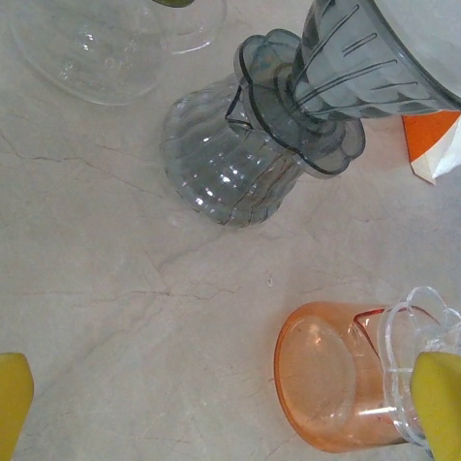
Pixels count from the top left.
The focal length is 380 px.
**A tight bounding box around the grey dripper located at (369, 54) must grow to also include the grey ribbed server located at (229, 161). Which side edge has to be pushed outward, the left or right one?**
Left.

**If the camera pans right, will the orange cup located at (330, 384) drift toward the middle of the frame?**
Yes.

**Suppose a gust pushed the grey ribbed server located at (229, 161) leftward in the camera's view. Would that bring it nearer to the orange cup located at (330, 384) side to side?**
No.

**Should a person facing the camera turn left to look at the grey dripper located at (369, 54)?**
Yes.

